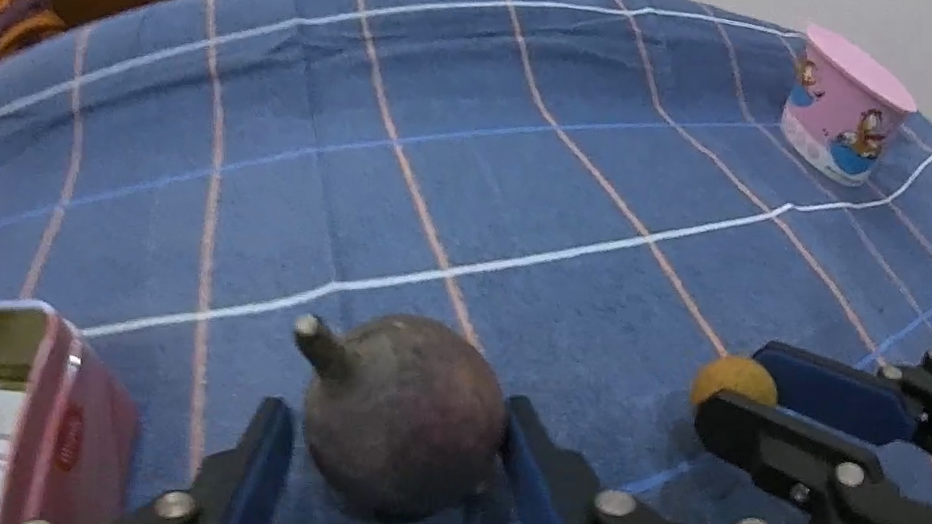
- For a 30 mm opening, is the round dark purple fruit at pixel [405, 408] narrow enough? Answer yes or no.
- No
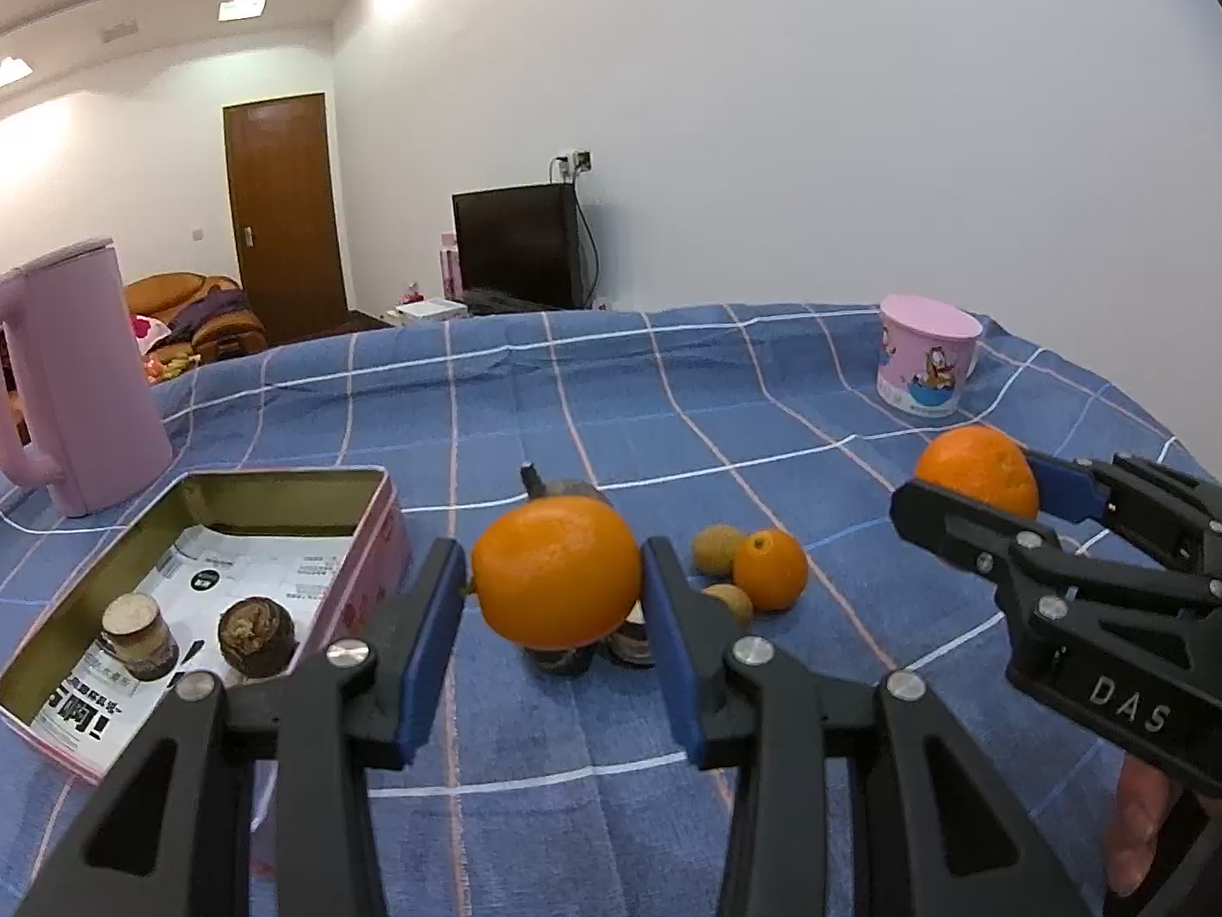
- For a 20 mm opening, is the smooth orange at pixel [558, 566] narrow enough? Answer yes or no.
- No
